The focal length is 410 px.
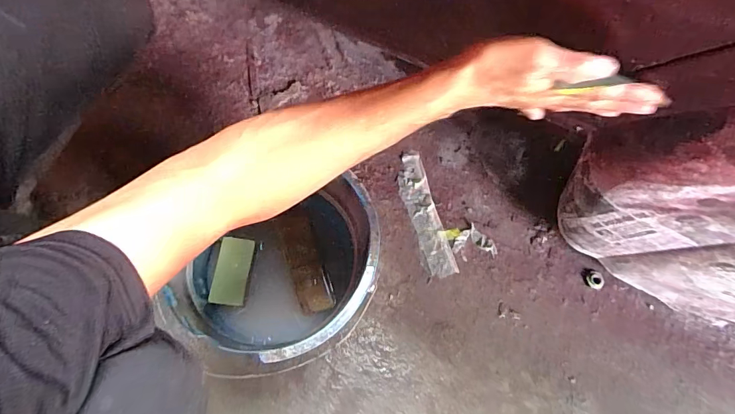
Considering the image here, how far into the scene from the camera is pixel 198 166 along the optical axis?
0.333m

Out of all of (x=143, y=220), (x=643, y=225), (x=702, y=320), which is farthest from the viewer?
(x=702, y=320)

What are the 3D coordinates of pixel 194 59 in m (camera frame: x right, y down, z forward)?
(-0.353, -0.302, 0.832)

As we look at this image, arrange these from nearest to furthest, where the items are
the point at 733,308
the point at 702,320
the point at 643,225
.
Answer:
the point at 643,225
the point at 733,308
the point at 702,320

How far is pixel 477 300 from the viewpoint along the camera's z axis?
724mm

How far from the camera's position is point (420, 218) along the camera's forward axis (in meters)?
0.770

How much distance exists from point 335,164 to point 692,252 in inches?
21.21

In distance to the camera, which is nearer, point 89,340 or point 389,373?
point 89,340

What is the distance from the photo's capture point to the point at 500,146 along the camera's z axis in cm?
82.9

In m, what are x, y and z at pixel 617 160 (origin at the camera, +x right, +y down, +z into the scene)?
(0.315, -0.058, 0.514)

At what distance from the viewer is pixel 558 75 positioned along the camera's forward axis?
346 millimetres

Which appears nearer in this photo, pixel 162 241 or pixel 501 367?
pixel 162 241

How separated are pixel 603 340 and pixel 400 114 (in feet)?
2.010

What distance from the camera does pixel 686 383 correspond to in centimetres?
69.4

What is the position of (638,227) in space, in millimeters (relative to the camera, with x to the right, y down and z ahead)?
(387, 30, 581)

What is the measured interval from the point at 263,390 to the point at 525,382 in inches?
16.75

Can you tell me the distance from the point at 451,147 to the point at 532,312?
348 millimetres

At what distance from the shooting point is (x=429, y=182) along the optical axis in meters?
0.804

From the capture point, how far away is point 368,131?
356 millimetres

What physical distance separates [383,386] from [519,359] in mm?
239

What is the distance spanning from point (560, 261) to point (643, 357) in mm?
207

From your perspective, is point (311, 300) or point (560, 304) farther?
point (560, 304)

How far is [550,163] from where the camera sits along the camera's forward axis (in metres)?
0.815
